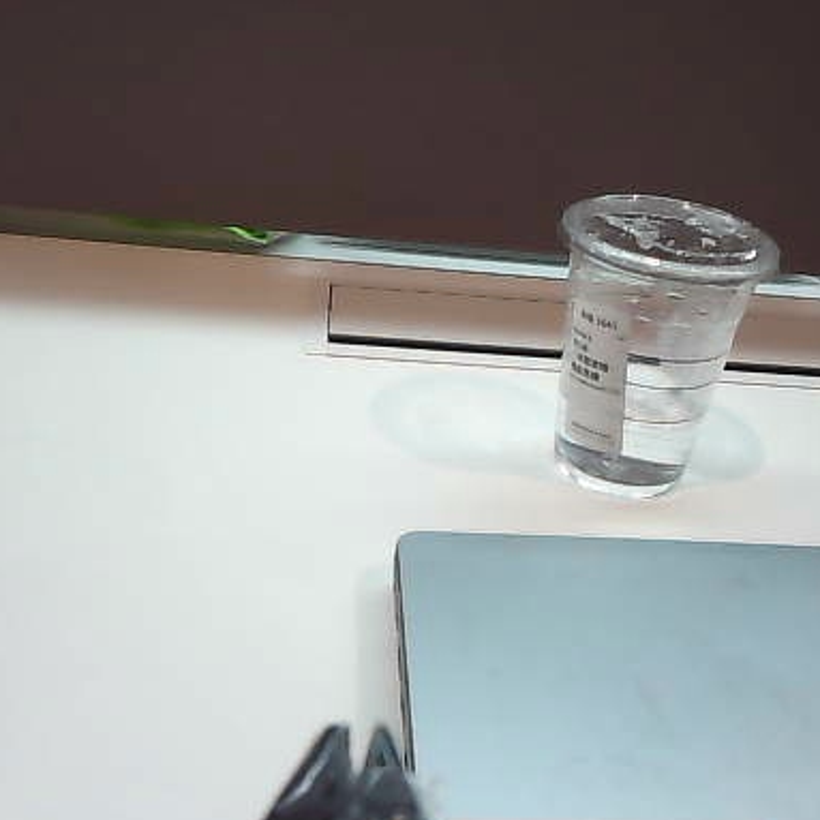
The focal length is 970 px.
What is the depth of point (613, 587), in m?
0.359
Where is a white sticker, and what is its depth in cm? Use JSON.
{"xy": [598, 328], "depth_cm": 42.1}
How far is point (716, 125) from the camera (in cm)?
65.5
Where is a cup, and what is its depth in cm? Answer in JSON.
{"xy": [664, 270], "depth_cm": 39.5}
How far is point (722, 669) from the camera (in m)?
0.327
